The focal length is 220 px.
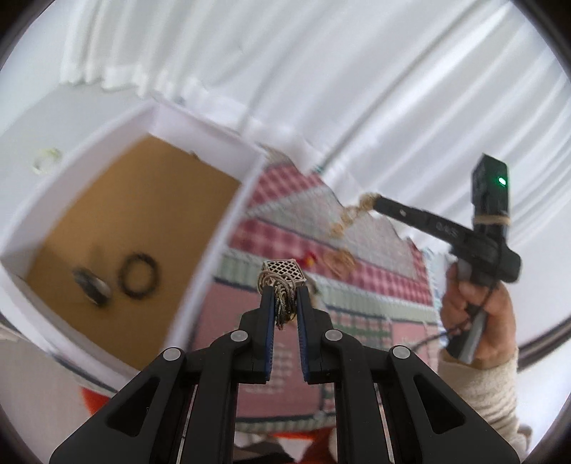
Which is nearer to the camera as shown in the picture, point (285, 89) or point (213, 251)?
point (213, 251)

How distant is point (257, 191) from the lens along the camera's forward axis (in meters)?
0.529

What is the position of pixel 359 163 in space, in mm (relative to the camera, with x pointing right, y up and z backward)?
(231, 222, -621)

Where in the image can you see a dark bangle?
(91,286)

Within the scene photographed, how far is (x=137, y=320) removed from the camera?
259 millimetres

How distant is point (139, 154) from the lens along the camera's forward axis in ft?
1.282

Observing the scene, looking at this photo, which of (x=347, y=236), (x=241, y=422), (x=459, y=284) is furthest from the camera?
(x=347, y=236)

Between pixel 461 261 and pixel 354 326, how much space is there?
1.166 feet

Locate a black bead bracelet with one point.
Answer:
(138, 274)

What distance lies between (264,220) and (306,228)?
0.377 ft

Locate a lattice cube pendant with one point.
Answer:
(283,271)

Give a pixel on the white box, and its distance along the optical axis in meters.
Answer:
(221,232), 0.304 meters

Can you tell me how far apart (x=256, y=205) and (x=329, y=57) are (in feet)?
1.402

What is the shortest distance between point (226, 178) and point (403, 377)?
0.505 meters

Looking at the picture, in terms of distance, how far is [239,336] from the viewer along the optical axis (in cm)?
7.5

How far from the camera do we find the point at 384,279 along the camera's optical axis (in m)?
0.621

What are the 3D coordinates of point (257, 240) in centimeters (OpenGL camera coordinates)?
(-5.3, -0.9, -45.7)

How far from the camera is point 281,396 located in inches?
12.11

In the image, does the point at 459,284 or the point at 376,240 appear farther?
the point at 376,240

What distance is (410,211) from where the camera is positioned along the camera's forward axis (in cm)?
19.3

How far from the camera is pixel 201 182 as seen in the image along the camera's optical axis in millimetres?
448
